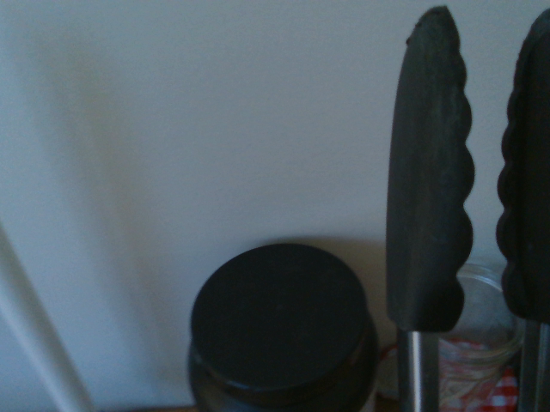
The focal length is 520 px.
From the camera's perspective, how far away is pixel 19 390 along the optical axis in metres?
0.505

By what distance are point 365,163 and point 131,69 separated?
0.152 metres

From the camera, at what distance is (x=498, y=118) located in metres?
0.311

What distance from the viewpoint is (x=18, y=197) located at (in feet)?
1.127

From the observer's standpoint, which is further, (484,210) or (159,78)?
(484,210)

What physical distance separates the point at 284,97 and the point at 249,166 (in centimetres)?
5.4

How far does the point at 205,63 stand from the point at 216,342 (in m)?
0.163

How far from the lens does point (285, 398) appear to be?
0.296 meters

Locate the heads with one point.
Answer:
(430, 180)

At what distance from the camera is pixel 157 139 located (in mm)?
317

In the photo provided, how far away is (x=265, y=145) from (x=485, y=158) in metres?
0.139

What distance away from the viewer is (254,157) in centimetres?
32.7

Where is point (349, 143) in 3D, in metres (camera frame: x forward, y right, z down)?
(0.322, 0.045, -0.036)

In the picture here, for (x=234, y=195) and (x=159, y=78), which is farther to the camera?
(x=234, y=195)

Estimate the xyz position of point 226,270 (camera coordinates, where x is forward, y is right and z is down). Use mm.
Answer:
(353, -34, 47)

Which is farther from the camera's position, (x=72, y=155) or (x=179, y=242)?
(x=179, y=242)

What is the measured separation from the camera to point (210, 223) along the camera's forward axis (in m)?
0.363

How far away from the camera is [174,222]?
1.187 feet
